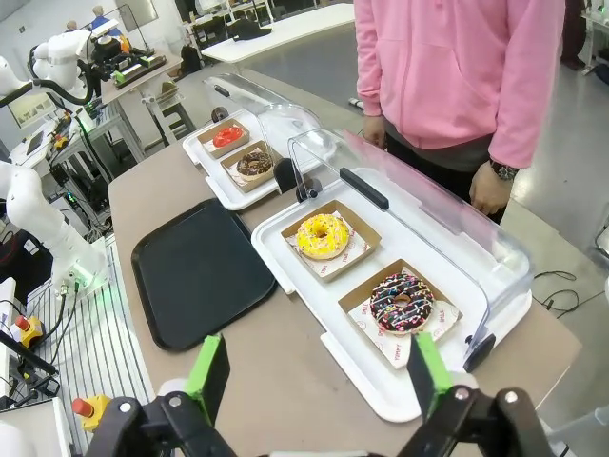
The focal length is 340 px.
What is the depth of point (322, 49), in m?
3.758
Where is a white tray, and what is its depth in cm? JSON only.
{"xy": [385, 386], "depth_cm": 43.2}
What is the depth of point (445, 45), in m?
0.484
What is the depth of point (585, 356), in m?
0.979
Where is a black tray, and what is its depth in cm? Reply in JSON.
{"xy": [202, 275], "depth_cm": 65.8}
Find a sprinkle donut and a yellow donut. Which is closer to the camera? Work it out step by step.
Sprinkle donut: pixel (402, 299), depth: about 47.8 cm
Yellow donut: pixel (322, 237), depth: about 61.4 cm
Depths: 47.8 < 61.4
Closer to the camera: sprinkle donut
